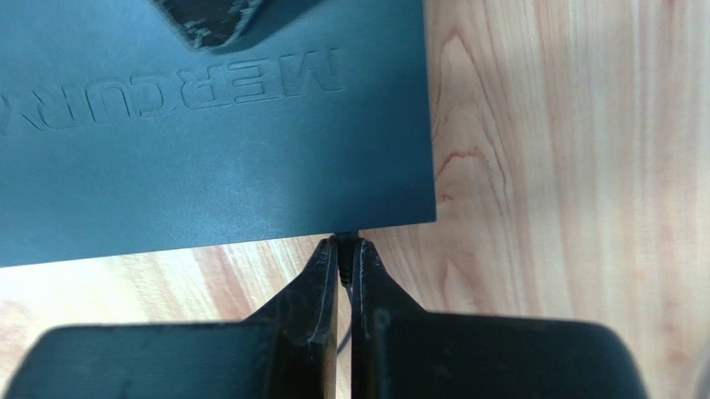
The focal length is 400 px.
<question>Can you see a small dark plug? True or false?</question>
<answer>True.</answer>
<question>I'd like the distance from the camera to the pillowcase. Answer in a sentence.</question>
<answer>I don't see the pillowcase anywhere in the frame.</answer>
